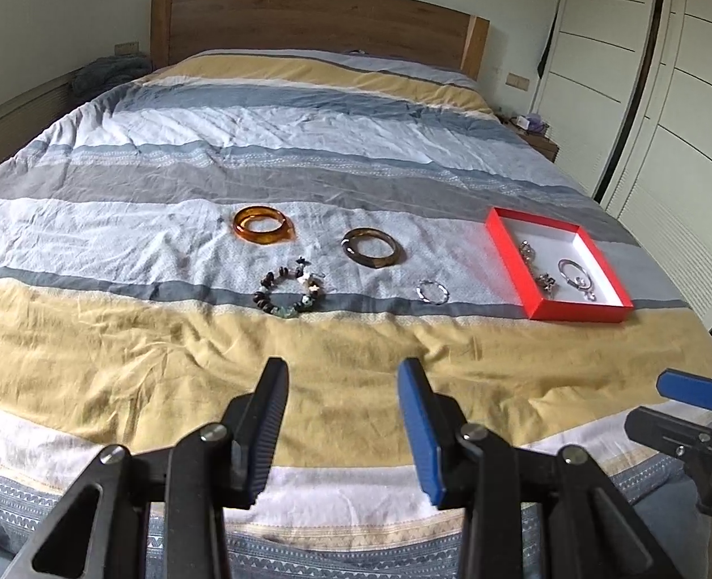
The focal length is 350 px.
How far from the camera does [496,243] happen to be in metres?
0.505

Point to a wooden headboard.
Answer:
(314, 21)

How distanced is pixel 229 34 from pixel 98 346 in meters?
1.801

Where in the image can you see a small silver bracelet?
[432, 290]

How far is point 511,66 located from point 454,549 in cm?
232.4

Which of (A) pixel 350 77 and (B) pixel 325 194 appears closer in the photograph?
(B) pixel 325 194

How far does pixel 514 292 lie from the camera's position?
0.437 meters

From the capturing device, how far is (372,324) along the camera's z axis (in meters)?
0.364

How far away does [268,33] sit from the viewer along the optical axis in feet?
4.573

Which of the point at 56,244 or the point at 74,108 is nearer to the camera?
the point at 56,244

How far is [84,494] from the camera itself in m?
0.049

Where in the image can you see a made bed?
[189, 347]

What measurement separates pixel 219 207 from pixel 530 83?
2.213m

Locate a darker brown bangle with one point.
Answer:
[373, 246]

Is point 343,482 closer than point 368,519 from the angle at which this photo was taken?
No

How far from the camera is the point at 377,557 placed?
0.623 ft

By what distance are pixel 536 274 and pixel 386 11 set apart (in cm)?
169.1

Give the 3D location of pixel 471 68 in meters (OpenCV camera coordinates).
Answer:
(0.670, -1.245, 1.611)

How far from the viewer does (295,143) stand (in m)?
0.711

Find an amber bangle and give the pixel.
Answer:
[264,224]

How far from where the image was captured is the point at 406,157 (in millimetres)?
734

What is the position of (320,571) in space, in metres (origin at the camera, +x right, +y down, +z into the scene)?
(-0.021, 0.187, 0.174)
